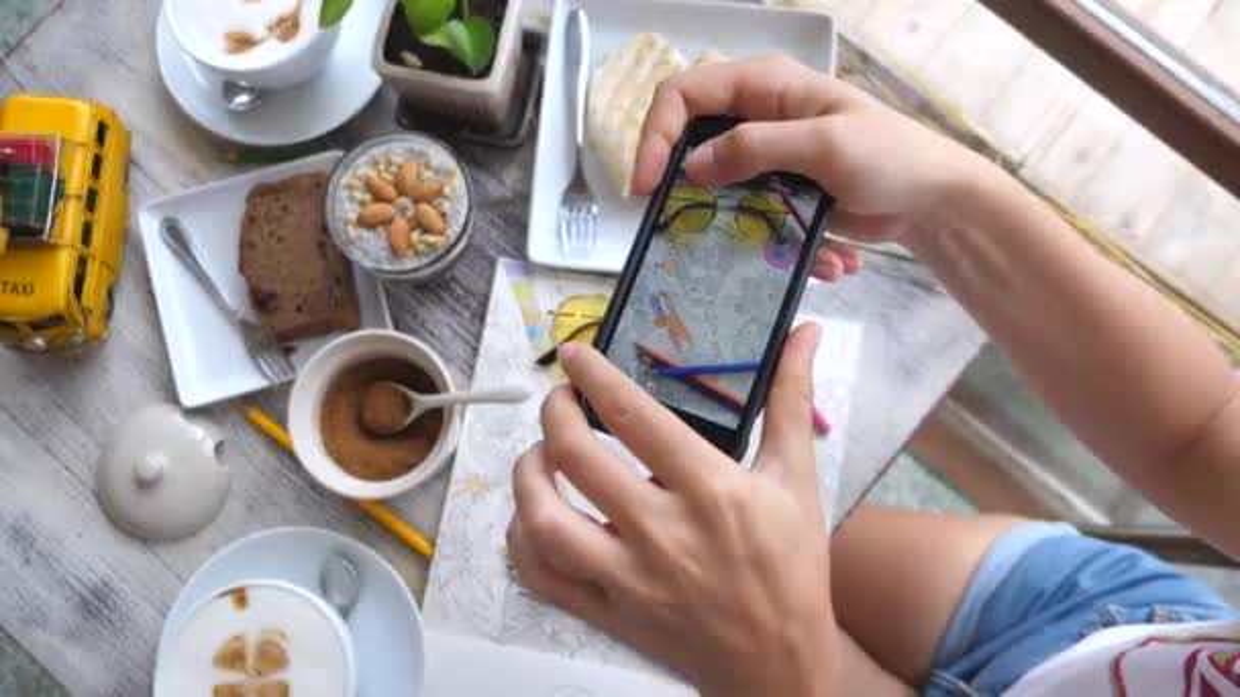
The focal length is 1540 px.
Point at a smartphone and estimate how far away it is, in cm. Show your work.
Location: (714, 292)
Edge pixels: (682, 418), (739, 121)
Size in pixels = √((739 - 682)² + (418 - 121)²) = 302 px
Physical size ≈ 14.9 cm
Distance = focal length × physical size / size in pixels = 1540 × 14.9 / 302 = 76.0 cm
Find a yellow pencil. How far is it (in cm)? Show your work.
Location: (366, 506)
Edge pixels: (245, 410), (433, 553)
Size in pixels = √((433 - 245)² + (553 - 410)²) = 236 px
Physical size ≈ 14.1 cm
Distance = focal length × physical size / size in pixels = 1540 × 14.1 / 236 = 92.0 cm
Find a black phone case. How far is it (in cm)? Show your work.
Location: (782, 320)
Edge pixels: (704, 117), (729, 455)
Size in pixels = √((729 - 704)² + (455 - 117)²) = 339 px
Physical size ≈ 16.5 cm
Distance = focal length × physical size / size in pixels = 1540 × 16.5 / 339 = 75.0 cm
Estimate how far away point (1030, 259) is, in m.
0.806
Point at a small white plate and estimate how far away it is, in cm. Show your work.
Location: (190, 302)
Edge pixels: (211, 402), (237, 176)
Size in pixels = √((237 - 211)² + (402 - 176)²) = 227 px
Physical size ≈ 14.0 cm
Distance = focal length × physical size / size in pixels = 1540 × 14.0 / 227 = 95.0 cm
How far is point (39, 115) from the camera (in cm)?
91.2
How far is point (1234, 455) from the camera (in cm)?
79.9
